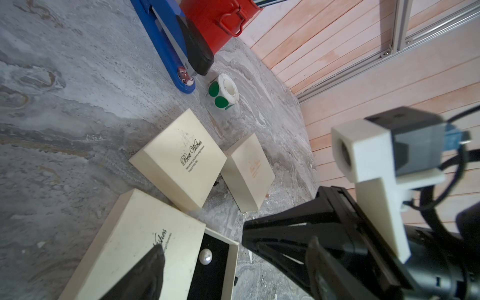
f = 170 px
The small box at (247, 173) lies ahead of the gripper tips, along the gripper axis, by 15.2 cm.
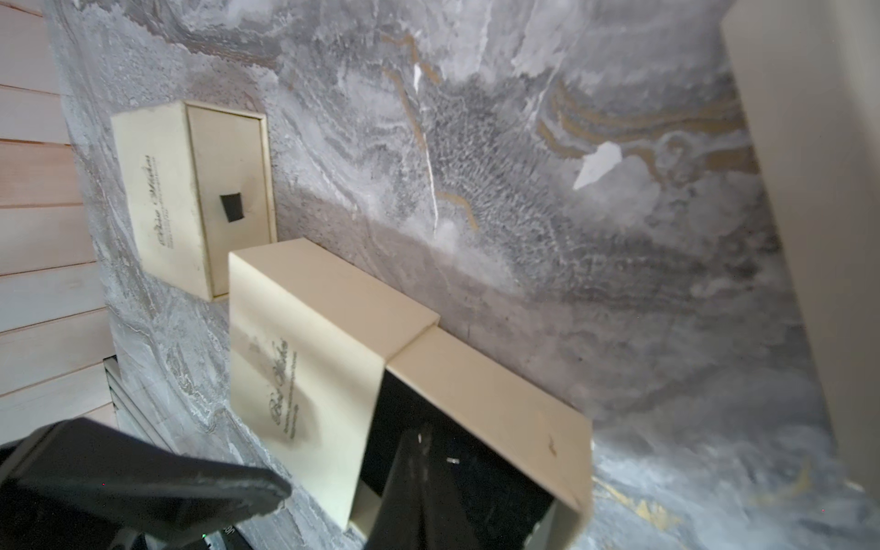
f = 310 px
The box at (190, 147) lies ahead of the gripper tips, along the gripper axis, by 6.8 cm.
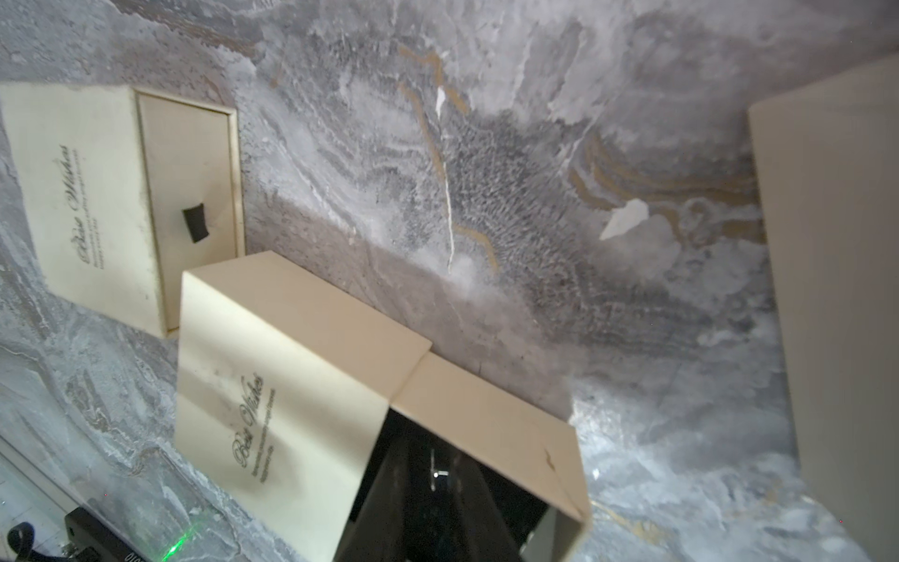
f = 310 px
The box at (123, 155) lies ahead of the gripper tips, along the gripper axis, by 4.3 cm.
